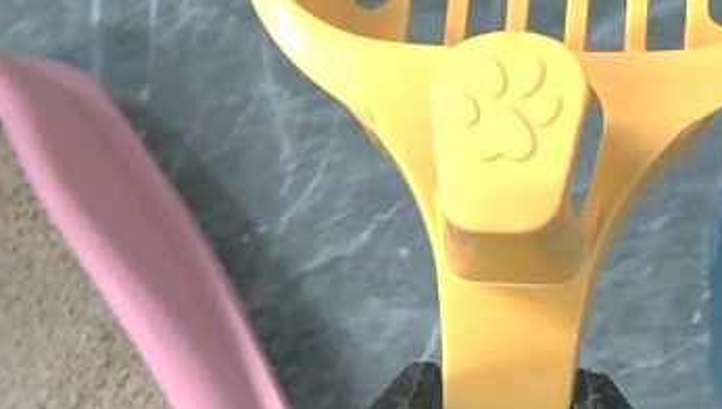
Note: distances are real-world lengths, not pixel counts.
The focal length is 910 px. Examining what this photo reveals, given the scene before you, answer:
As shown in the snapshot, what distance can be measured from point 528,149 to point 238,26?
0.489 m

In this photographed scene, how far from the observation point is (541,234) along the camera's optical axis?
110 millimetres

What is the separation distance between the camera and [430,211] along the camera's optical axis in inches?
5.11

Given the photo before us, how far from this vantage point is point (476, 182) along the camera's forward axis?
112 mm

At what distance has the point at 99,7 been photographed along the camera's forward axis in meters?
0.618

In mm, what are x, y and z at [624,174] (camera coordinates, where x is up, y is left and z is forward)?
(4, -38, 126)

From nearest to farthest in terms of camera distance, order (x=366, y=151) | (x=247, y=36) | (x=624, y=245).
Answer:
1. (x=624, y=245)
2. (x=366, y=151)
3. (x=247, y=36)

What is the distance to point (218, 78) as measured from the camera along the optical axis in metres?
0.574

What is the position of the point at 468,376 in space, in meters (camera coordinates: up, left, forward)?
(-0.024, -0.015, 0.123)

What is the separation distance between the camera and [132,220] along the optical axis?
46.3 cm

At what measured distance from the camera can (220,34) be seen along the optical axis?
22.96 inches

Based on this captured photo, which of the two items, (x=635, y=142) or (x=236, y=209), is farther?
(x=236, y=209)

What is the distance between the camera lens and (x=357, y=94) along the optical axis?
0.454ft

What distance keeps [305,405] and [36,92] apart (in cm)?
20.4

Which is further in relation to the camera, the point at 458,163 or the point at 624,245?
the point at 624,245

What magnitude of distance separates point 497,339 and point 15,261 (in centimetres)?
48.6

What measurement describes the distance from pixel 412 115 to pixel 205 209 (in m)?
0.425
